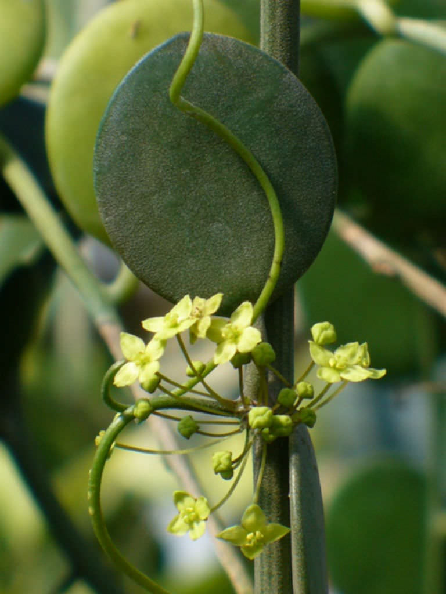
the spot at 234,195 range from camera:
19.4cm
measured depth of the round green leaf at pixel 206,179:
19.4cm
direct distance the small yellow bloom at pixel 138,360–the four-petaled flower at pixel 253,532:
3.0cm
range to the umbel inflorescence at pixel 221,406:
18.9cm
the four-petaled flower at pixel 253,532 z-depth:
18.2cm
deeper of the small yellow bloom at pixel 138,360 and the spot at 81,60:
The spot at 81,60
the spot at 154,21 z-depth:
25.9cm
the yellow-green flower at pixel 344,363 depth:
18.7cm
